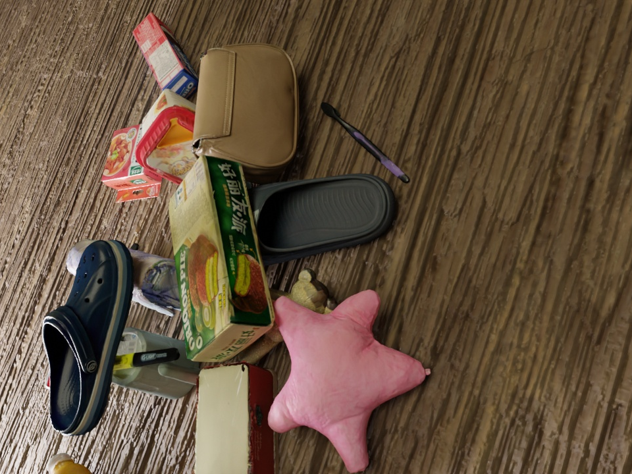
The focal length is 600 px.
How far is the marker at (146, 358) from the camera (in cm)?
75.6
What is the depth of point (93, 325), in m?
0.72
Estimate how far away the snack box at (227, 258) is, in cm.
75.6
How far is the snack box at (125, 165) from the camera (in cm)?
105.9
